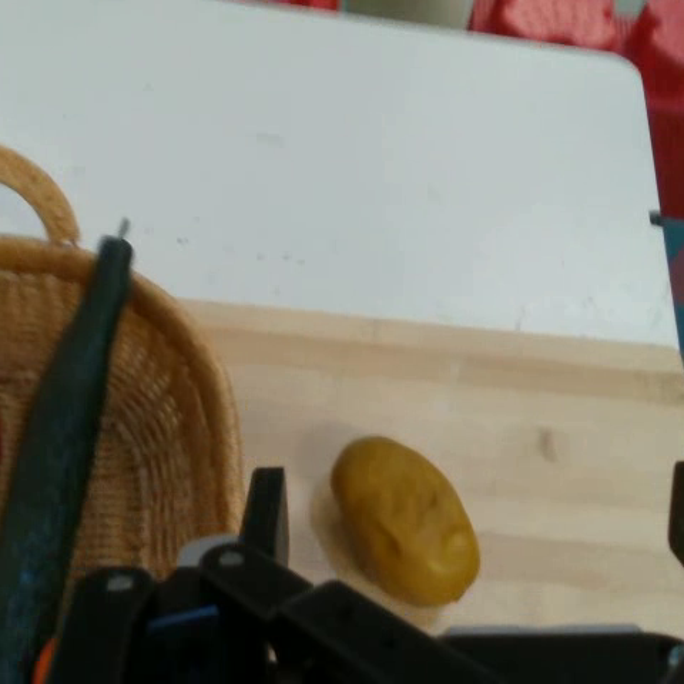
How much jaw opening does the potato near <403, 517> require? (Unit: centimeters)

roughly 5.9 centimeters

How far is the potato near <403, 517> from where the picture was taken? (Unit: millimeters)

Somewhere near 406 millimeters.

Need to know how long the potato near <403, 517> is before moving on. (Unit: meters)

My estimate is 0.087 meters.

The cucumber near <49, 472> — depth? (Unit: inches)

It's about 15.4 inches away.

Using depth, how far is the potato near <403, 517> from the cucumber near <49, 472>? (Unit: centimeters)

It comes to 16.4 centimeters.

